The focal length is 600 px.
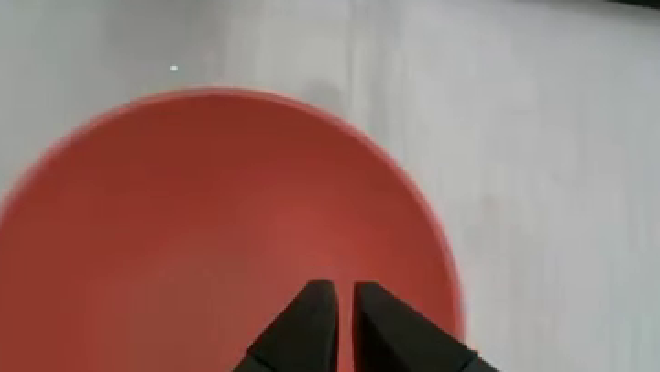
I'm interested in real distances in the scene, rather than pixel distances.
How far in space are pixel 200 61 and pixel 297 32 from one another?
0.177ft

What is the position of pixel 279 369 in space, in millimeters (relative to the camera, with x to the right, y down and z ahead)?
(-6, 22, 70)

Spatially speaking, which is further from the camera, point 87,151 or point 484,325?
point 484,325

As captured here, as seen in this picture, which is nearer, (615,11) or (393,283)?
(393,283)

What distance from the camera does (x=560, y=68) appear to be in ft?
1.097

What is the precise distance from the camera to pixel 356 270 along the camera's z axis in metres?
0.236

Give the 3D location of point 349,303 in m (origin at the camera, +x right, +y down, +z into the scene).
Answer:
(0.007, 0.046, 0.233)

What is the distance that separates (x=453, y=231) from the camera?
0.911ft

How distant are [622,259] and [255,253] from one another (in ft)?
0.553

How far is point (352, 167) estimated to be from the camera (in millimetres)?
222

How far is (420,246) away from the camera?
0.694ft

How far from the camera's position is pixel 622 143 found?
0.317 metres

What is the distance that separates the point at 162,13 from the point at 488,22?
0.580ft

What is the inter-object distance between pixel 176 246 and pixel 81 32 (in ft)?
0.422

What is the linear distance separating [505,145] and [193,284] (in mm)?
167

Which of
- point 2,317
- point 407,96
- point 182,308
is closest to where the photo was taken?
point 2,317

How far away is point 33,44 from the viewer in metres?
0.280

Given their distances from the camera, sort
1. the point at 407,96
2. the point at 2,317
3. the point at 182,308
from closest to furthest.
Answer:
the point at 2,317 < the point at 182,308 < the point at 407,96

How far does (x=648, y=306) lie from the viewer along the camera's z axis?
0.898 ft

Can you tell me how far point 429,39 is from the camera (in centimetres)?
32.8

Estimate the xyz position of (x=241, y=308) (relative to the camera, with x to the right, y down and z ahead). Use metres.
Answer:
(-0.036, 0.049, 0.236)

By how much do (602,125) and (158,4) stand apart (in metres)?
0.236

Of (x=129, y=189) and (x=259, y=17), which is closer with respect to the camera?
(x=129, y=189)
